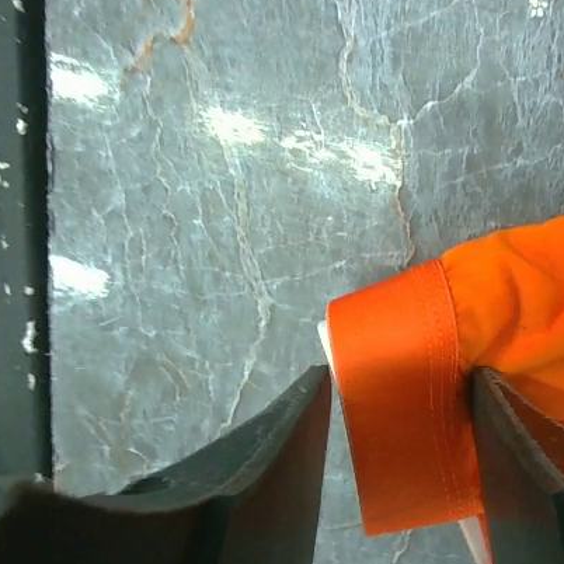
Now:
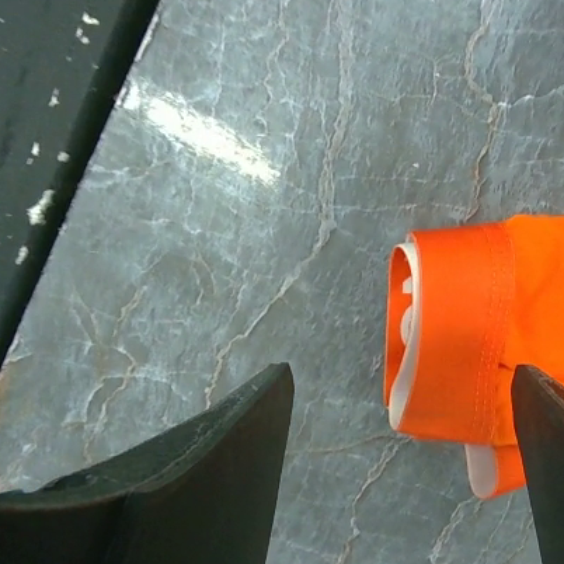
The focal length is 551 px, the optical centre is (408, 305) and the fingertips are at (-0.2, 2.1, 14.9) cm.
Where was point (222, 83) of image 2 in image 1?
[122, 188]
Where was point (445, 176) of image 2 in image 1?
[365, 221]
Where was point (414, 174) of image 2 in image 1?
[332, 228]
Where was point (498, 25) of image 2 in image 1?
[366, 33]
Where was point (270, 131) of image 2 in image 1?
[179, 222]
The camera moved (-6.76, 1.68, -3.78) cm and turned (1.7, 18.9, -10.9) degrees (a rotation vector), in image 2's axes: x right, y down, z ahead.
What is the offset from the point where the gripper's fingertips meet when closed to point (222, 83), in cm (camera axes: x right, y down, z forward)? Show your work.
Match in image 1: (122, 188)
Lens distortion: small
Corrected for the turn = (122, 188) rotated by (-1.7, -18.9, 10.9) degrees = (-126, 90)
Shift in x = -126 - 222 = -348 px
Pixels from centre = -126 - 408 = -534 px
Depth = (focal length · move right - pixels from centre · move ahead) / shift = (551 · (-6.76) - (-534) · (-3.78)) / (-348) = (-3724.76 - 2018.52) / (-348) = -5743.28 / (-348) = 16.5 cm
Right of the camera = (x - centre x) · depth / focal length = (222 - 408) · 16.5 / 551 = -5.6 cm
Down from the camera = (y - centre y) · depth / focal length = (83 - 305) · 16.5 / 551 = -6.6 cm
From the fingertips = (right, down, depth) - fingertips = (-5.6, -6.6, 16.5) - (-0.2, 2.1, 14.9) = (-5.4, -8.7, 1.6) cm
Is that point where the fingertips would close? no
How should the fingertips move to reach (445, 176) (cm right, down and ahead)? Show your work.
Match in image 1: (365, 221)
Lens distortion: small
Corrected for the turn = (365, 221) rotated by (-1.7, -18.9, 10.9) degrees = (189, 206)
Shift in x = 189 - 445 = -256 px
Pixels from centre = 189 - 408 = -219 px
Depth = (focal length · move right - pixels from centre · move ahead) / shift = (551 · (-6.76) - (-219) · (-3.78)) / (-256) = (-3724.76 - 827.82) / (-256) = -4552.58 / (-256) = 17.8 cm
Right of the camera = (x - centre x) · depth / focal length = (445 - 408) · 17.8 / 551 = 1.2 cm
Down from the camera = (y - centre y) · depth / focal length = (176 - 305) · 17.8 / 551 = -4.2 cm
From the fingertips = (right, down, depth) - fingertips = (1.2, -4.2, 17.8) - (-0.2, 2.1, 14.9) = (1.4, -6.3, 2.9) cm
Is that point where the fingertips would close? no
